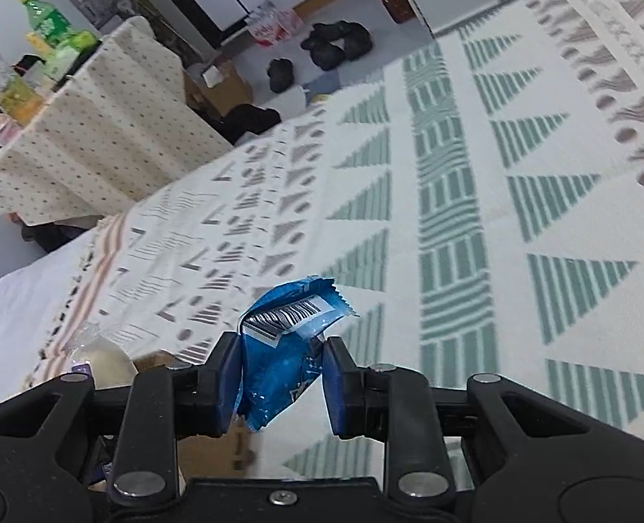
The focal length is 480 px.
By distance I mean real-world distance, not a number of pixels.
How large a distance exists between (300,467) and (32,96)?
3.022 ft

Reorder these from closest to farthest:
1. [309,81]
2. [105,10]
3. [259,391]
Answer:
[259,391] → [309,81] → [105,10]

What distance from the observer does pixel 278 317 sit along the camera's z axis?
0.137 metres

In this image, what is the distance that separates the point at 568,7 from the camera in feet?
1.413

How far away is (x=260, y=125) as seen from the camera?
5.602 feet

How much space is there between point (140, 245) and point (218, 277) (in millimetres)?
268

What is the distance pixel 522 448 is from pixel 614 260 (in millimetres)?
252

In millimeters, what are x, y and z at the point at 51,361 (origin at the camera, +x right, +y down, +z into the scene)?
(-409, 161, 642)

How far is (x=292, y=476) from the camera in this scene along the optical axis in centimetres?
30.4

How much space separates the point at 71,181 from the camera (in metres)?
0.878

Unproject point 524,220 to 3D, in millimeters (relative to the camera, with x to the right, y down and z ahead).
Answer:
(147, -28, 327)

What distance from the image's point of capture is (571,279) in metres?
0.277

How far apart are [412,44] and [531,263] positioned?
152.6 cm

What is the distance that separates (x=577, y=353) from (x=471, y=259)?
11.4cm

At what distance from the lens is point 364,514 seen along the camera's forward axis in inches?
2.15

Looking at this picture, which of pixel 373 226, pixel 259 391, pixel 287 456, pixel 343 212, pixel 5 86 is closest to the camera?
pixel 259 391

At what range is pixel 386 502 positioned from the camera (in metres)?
0.057

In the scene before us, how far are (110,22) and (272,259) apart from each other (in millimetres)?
2867

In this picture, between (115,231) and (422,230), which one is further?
(115,231)

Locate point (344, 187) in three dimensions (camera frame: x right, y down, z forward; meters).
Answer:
(0.024, -0.076, 0.495)

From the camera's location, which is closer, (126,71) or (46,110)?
(46,110)

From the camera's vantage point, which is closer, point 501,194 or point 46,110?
point 501,194

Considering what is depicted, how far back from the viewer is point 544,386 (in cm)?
24.6
